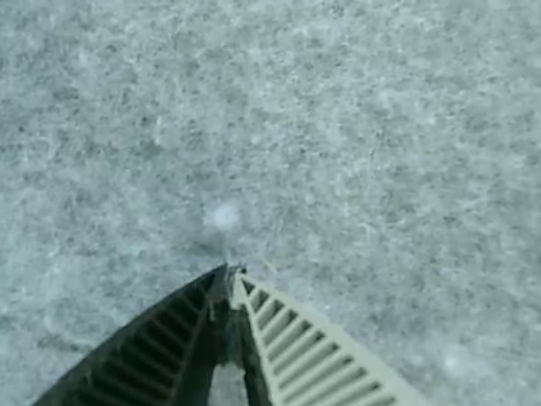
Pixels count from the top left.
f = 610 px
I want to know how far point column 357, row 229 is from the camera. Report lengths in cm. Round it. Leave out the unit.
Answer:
14
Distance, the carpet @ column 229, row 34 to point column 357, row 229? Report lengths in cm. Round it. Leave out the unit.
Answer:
5
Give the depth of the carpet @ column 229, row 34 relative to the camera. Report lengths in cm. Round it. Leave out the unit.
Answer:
14
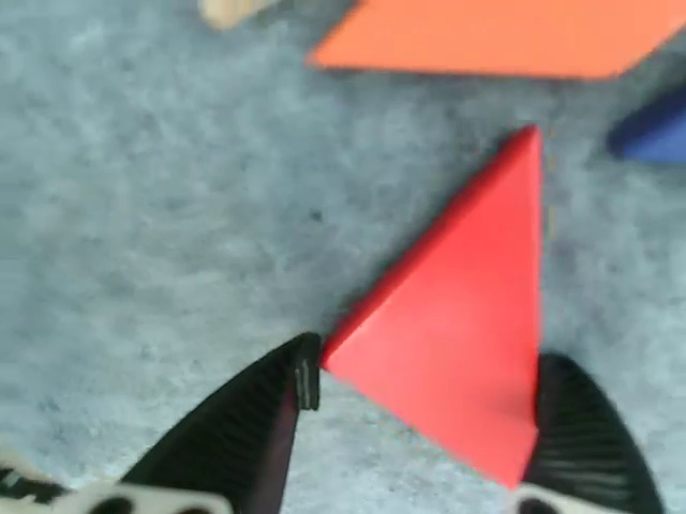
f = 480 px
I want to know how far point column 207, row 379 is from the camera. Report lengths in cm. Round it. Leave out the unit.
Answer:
12
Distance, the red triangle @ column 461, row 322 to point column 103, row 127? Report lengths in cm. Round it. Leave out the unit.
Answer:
8
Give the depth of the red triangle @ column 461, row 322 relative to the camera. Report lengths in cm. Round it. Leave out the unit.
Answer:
9
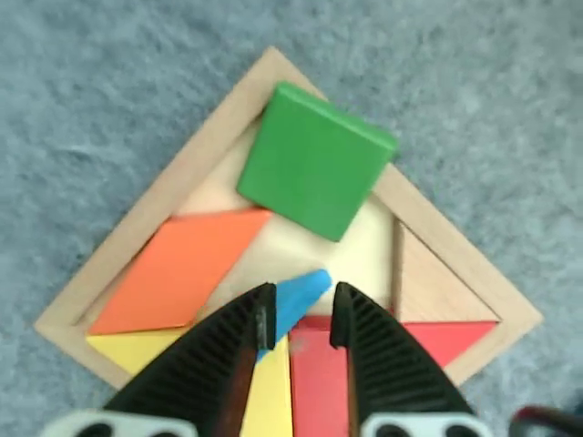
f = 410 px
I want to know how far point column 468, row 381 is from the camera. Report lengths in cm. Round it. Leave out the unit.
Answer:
15
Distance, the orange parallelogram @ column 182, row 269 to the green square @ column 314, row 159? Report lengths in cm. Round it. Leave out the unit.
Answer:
6
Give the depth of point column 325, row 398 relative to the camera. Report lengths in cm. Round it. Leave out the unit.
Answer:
14
